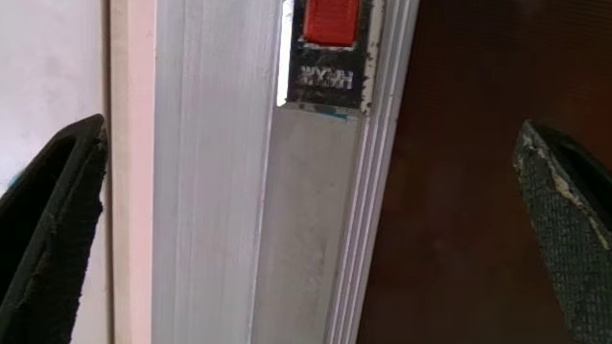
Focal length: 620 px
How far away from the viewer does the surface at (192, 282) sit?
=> Around 0.209 metres.
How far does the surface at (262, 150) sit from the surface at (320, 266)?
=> Somewhere around 0.041 metres.
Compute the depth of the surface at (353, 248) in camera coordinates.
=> 0.190 metres.
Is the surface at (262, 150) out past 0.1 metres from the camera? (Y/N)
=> Y
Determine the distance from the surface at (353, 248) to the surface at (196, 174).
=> approx 0.054 metres
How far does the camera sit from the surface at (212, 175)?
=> About 0.194 metres from the camera.
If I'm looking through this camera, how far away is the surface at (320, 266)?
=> Somewhere near 0.195 metres.
